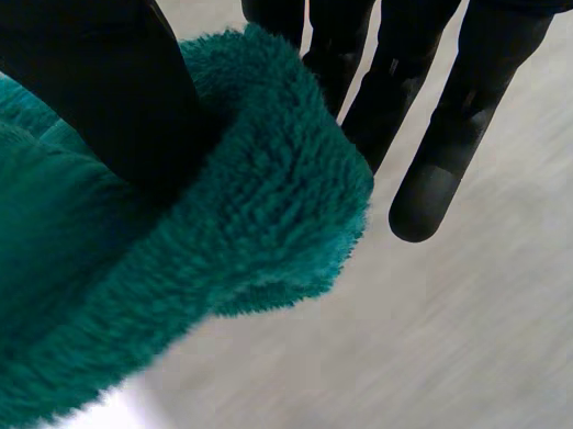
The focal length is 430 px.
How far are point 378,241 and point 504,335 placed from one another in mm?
196

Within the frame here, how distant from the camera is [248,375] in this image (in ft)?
1.849

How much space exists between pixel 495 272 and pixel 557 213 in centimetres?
11.3

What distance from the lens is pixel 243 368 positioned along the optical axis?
1.858ft

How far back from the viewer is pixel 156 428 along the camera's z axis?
54.9cm

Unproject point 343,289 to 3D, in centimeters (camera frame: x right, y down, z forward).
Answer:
(7.5, 9.9, 57.3)

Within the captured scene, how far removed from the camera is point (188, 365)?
22.60 inches

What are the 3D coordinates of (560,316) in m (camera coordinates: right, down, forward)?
(0.345, 0.129, 0.540)

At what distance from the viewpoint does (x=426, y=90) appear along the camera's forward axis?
24.22 inches

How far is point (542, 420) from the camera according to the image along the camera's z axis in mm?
519

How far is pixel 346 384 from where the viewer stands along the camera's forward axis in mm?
549

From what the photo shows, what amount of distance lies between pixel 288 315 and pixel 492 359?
0.864 ft

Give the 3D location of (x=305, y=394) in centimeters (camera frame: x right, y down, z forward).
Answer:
(2.5, 23.3, 55.2)

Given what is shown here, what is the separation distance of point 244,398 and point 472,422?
0.288 meters

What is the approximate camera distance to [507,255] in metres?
0.561

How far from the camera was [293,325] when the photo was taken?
1.872ft

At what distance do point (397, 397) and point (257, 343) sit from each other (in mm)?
192

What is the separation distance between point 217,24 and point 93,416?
563 mm
